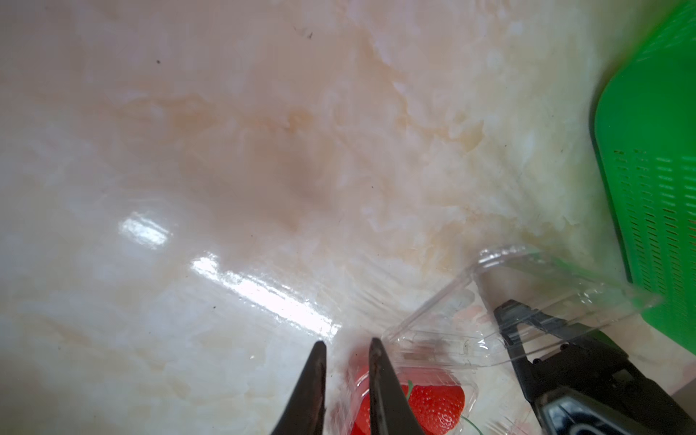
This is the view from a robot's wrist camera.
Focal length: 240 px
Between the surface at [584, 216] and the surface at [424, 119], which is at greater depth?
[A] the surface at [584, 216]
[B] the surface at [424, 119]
A
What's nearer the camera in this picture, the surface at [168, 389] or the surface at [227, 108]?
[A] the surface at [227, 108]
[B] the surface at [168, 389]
A
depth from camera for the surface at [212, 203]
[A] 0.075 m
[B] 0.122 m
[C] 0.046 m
B
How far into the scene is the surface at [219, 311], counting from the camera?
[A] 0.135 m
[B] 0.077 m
A
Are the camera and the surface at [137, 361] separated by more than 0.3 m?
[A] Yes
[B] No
B
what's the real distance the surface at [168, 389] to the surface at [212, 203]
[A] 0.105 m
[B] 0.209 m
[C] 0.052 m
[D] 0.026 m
A
